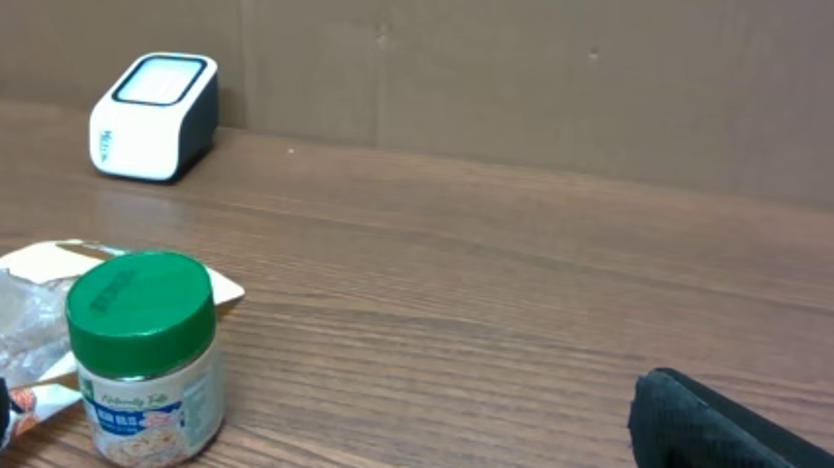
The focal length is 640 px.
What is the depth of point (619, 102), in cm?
56.7
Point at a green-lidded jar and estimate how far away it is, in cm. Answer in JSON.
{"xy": [143, 322], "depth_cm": 27.4}
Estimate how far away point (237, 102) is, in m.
0.698
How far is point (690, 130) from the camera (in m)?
0.557
